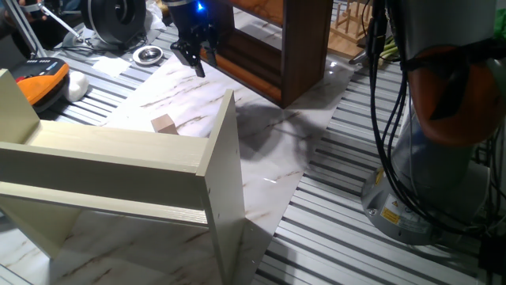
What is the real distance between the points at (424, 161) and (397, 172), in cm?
5.6
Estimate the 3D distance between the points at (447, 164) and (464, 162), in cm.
2.9
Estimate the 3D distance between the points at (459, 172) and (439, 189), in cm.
4.6
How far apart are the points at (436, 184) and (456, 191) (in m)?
0.044
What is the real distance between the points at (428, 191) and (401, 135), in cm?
11.6
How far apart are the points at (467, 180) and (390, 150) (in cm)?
14.2
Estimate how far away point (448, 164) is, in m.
0.653
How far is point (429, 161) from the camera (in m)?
0.661
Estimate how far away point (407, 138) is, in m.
0.692
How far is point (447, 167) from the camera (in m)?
0.653
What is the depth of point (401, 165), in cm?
68.9
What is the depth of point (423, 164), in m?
0.665
